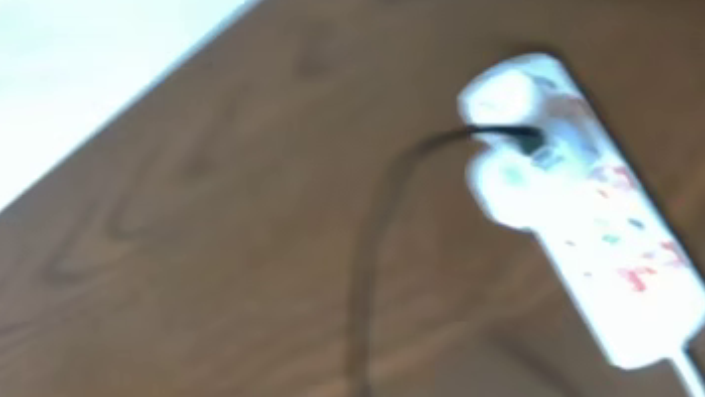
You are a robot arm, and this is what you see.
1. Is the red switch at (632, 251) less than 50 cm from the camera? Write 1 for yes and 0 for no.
1
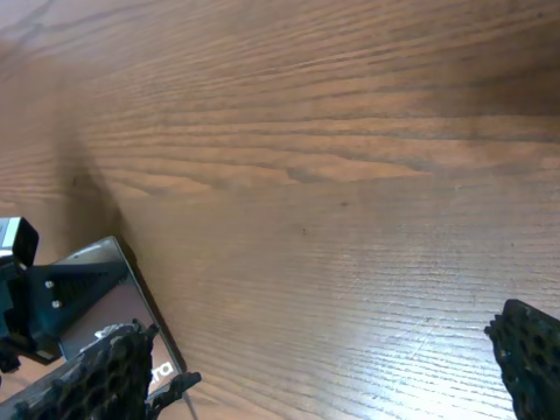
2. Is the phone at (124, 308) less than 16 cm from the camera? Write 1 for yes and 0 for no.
0
